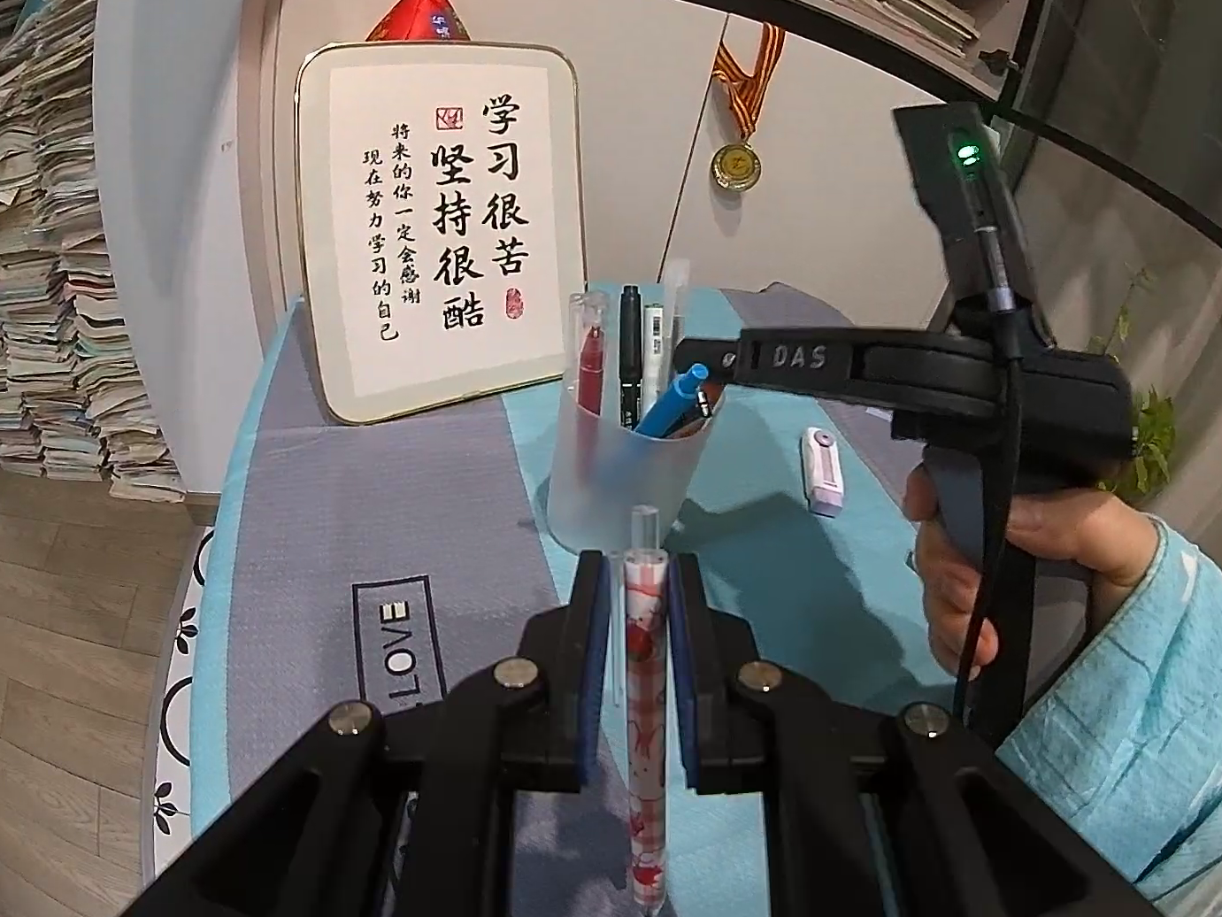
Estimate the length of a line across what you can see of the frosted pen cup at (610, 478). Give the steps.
True size ≈ 6.4 cm
Edges: (551, 467), (686, 492)
Size in the image = √((686 − 551)² + (492 − 467)²) = 137 px
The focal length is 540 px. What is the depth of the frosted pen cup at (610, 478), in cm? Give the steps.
Depth = focal length × true size / size in the image = 540 × 6.4 / 137 = 25.2 cm
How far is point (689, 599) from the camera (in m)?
0.101
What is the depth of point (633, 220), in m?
0.661
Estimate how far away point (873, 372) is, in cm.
12.8
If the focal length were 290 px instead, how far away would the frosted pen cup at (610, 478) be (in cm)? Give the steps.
Depth = focal length × true size / size in the image = 290 × 6.4 / 137 = 13.5 cm
